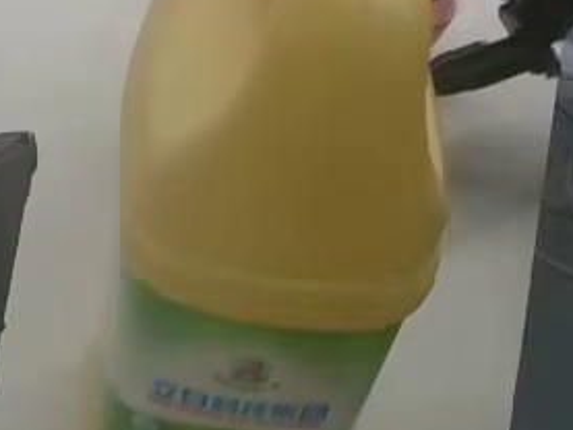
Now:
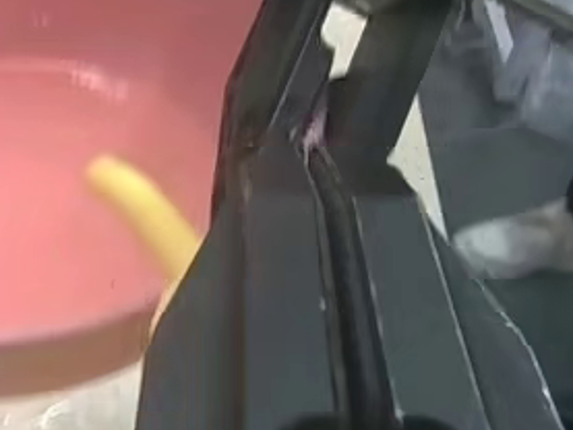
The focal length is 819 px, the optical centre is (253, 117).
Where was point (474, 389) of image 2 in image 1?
on the gripper
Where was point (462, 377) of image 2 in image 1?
on the gripper
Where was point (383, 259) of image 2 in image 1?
on the gripper
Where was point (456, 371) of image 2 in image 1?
on the gripper
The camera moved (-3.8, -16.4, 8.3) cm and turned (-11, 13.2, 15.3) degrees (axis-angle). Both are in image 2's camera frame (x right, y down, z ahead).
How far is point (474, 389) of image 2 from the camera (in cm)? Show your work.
Match in image 1: it moves with the camera, so can't triangulate
Estimated depth ≈ 6.0 cm
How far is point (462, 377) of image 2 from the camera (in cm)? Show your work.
Match in image 1: it moves with the camera, so can't triangulate
Estimated depth ≈ 6.0 cm
